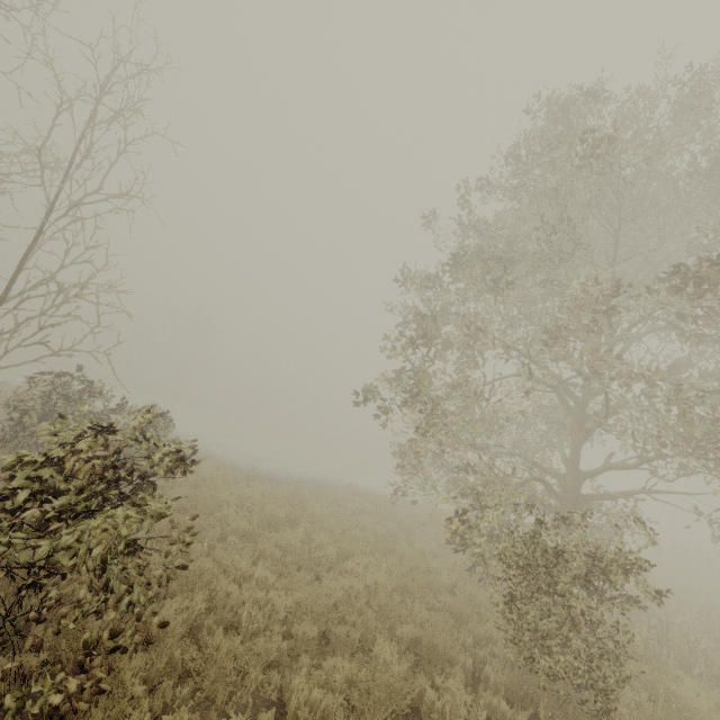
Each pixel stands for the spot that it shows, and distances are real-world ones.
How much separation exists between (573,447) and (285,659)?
30.5 ft

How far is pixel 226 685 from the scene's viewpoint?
4.22m

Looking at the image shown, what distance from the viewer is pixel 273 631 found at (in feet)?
17.9

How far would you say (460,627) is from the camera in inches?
279

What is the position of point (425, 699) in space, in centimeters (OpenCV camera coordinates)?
(88, 455, 482)

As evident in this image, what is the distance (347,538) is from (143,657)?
18.0ft

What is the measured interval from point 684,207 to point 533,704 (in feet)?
36.5

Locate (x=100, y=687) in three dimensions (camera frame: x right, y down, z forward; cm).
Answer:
(-241, 305, 335)

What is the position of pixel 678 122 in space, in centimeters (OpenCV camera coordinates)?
(828, -618, 934)

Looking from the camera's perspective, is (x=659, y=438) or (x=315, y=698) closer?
(x=315, y=698)

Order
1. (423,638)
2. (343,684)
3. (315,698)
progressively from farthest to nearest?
(423,638), (343,684), (315,698)

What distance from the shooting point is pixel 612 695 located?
15.4ft

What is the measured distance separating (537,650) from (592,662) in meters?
1.24

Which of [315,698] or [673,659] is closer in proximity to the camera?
[315,698]

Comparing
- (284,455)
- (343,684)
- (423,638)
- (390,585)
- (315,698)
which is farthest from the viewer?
(284,455)

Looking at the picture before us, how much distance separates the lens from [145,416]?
4.54m

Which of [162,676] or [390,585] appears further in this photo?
[390,585]

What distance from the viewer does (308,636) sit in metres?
5.64

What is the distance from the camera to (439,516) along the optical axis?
16.1 m

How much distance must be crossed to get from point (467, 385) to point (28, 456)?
326 inches

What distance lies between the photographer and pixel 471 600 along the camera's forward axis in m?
8.21
